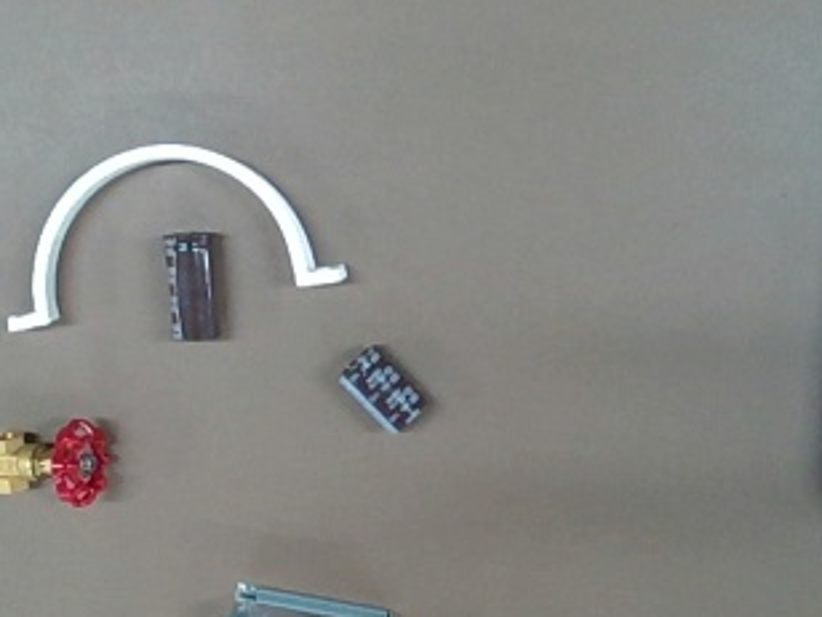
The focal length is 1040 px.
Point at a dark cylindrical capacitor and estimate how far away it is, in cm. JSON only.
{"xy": [196, 284], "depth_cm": 59.5}
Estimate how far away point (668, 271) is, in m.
0.595
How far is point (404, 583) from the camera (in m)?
0.642
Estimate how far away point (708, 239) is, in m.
0.590
